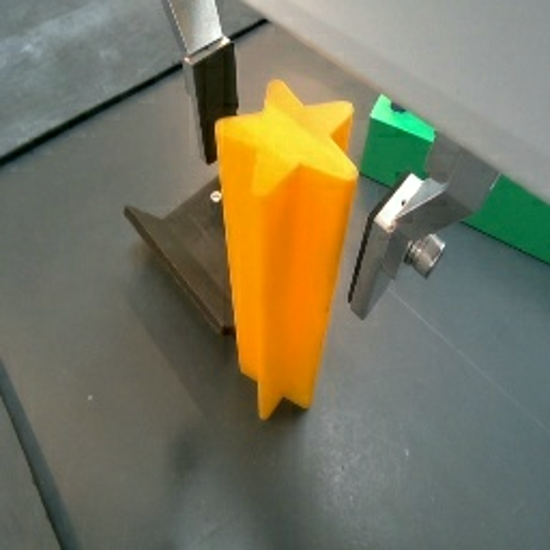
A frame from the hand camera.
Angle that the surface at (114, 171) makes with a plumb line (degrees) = 90°
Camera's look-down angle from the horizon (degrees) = 52°
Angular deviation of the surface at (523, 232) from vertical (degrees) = 2°
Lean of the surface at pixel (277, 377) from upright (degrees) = 3°
